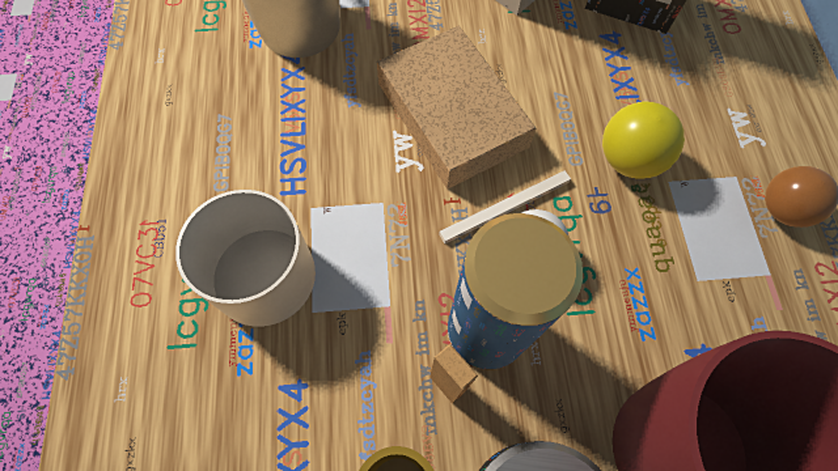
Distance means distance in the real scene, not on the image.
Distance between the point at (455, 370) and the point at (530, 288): 3 in
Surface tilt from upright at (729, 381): 5°
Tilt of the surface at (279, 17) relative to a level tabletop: 87°
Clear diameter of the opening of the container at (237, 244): 3 in
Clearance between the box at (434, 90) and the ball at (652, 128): 2 in
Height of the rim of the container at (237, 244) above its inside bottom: 2 in
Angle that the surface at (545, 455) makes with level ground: 1°
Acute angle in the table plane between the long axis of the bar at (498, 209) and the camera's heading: 60°
